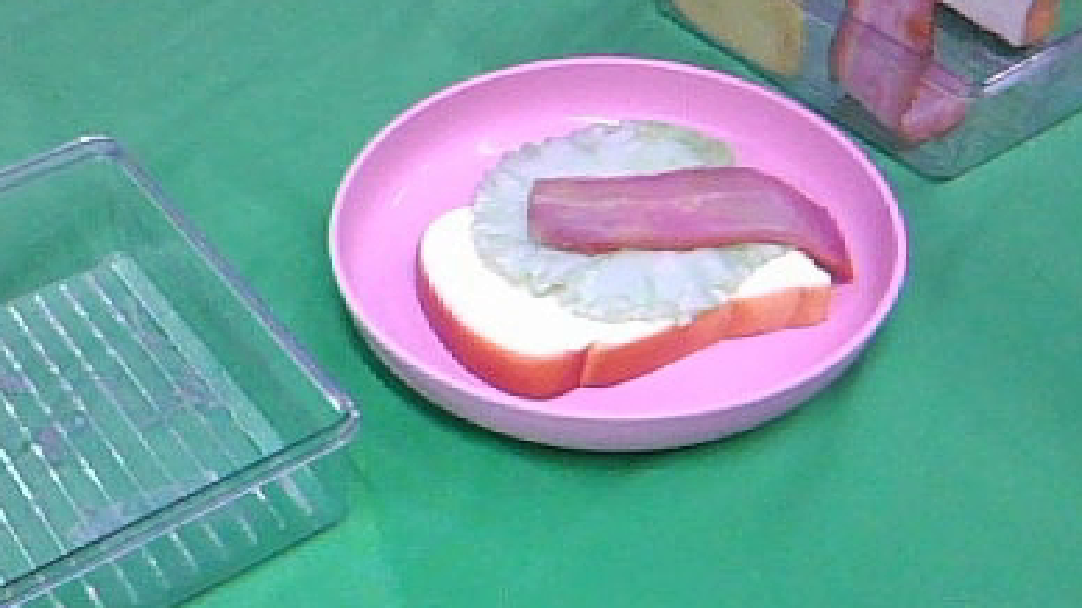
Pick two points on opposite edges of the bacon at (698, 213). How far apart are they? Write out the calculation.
True span ≈ 11.6 cm
Opposite edges: (532, 195), (836, 228)
Apparent span = √((836 − 532)² + (228 − 195)²) = 306 px
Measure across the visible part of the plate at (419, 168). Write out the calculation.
True span ≈ 21.0 cm
Opposite edges: (330, 252), (904, 252)
Apparent span = 904 − 330 = 574 px
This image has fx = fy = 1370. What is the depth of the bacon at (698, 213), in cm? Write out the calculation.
Distance = focal length × true span / apparent span = 1370 × 11.6 / 306 = 51.9 cm
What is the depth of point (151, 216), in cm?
52.0
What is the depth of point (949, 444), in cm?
47.6
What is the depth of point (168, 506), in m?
0.41
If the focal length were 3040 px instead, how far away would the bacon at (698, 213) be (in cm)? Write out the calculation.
Distance = focal length × true span / apparent span = 3040 × 11.6 / 306 = 115.2 cm
